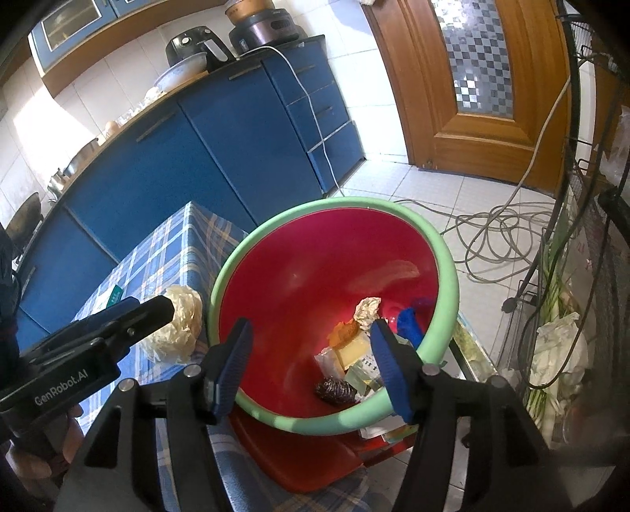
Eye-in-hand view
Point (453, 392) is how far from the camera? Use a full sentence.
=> Point (453, 392) sits 0.061m from the camera.
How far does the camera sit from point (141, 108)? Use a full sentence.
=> In this image, the depth of point (141, 108) is roughly 0.499m.
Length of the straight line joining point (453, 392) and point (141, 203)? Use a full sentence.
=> As the crow flies, point (453, 392) to point (141, 203) is 0.794m.
